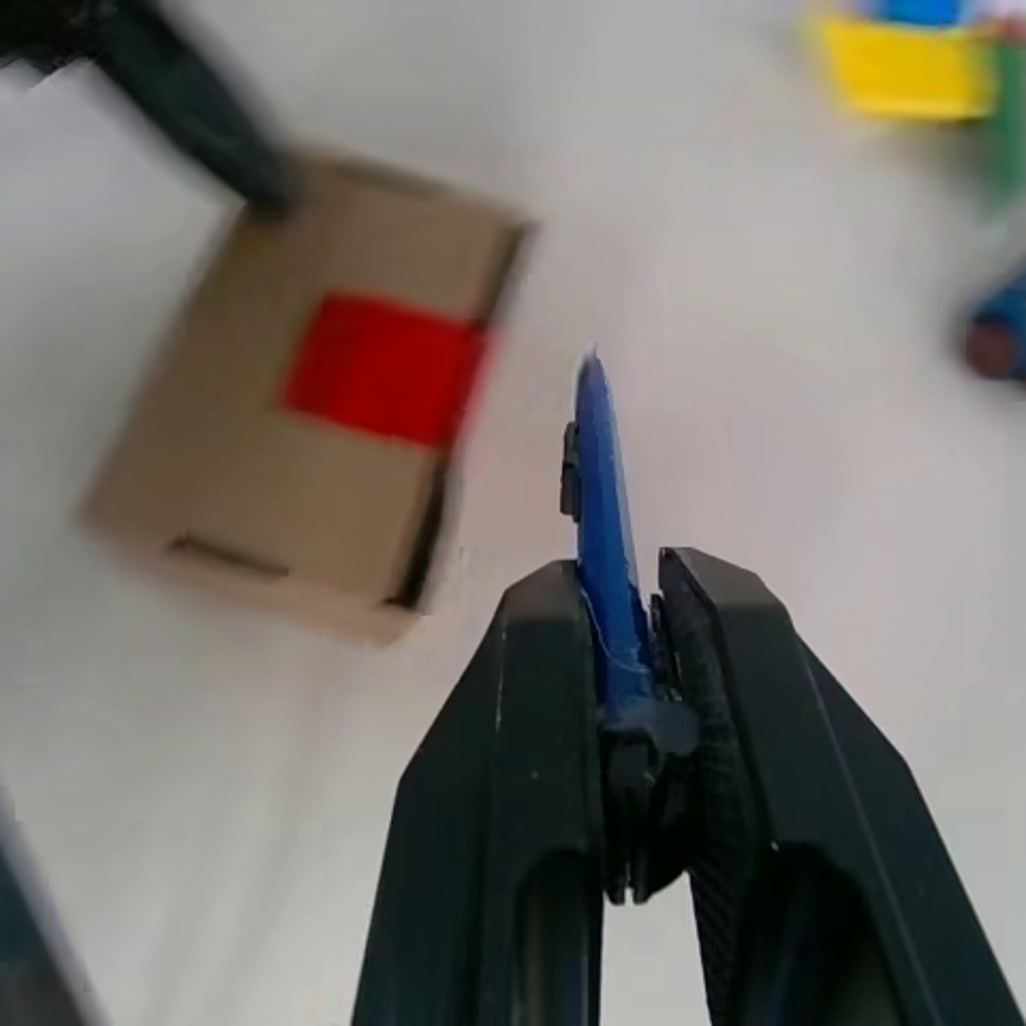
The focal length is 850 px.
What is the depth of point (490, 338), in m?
0.268
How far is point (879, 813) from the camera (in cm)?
6.0
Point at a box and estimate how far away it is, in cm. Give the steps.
Location: (323, 390)
Opposite edges: (172, 336), (456, 430)
Size in pixels = sqrt((456 - 172)^2 + (430 - 336)^2) = 299 px
Real size ≈ 9.0 cm
Depth = focal length * real size / size in pixels = 850 * 9.0 / 299 = 25.6 cm
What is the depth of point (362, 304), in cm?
26.6
